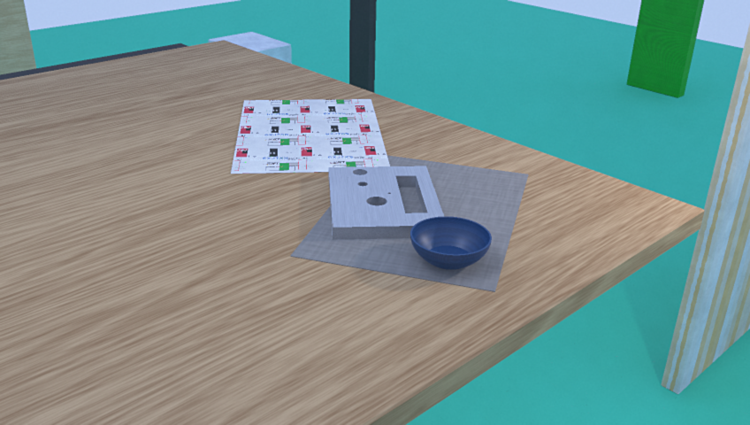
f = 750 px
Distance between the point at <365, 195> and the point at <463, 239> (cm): 14.1
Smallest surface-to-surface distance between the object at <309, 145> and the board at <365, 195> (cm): 2.1
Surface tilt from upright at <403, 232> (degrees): 0
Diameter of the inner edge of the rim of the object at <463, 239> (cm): 8.0
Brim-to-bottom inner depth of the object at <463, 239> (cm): 2.6
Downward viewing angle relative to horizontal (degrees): 27
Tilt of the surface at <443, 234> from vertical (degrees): 40
